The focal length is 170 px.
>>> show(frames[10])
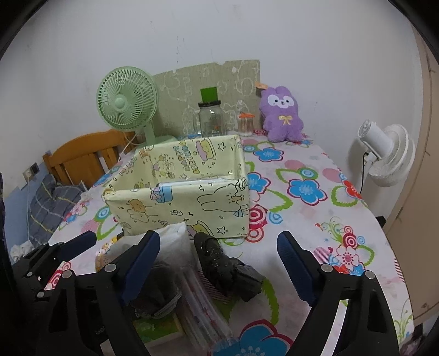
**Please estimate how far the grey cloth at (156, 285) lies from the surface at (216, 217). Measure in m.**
Roughly 0.107 m.

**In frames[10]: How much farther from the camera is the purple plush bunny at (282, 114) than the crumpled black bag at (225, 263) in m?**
Roughly 0.309 m.

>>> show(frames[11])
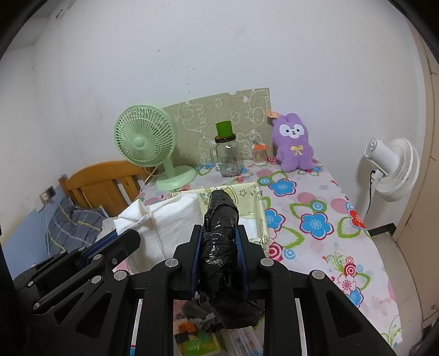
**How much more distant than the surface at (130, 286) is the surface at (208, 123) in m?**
Roughly 0.576 m.

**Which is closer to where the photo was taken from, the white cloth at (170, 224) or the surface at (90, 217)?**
The white cloth at (170, 224).

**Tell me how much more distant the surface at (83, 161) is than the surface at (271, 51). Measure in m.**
Roughly 0.355 m.

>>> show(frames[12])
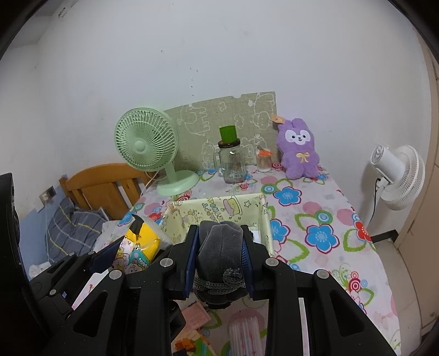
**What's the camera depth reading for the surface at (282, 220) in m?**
Roughly 0.377 m.

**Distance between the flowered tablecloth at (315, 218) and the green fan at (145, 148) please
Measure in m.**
Roughly 0.490 m.

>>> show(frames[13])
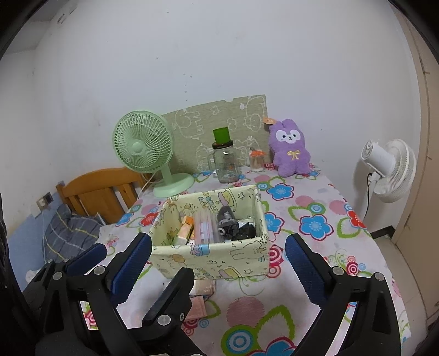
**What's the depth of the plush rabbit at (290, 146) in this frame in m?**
Roughly 0.520 m.

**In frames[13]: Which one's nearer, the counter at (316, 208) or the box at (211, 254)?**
The box.

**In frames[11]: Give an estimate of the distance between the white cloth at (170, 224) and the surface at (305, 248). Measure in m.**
Roughly 0.267 m.

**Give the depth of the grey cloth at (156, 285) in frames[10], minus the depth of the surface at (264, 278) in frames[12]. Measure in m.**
0.058 m.

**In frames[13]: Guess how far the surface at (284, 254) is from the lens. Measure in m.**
Roughly 0.282 m.

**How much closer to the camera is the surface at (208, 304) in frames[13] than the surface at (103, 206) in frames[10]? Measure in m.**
0.108 m.

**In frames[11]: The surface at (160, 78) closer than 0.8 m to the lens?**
Yes.

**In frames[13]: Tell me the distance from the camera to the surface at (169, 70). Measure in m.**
Roughly 0.535 m.

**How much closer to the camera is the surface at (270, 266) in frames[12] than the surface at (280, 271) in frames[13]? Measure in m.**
0.180 m.

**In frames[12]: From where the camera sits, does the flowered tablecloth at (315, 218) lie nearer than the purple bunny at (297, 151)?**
Yes.

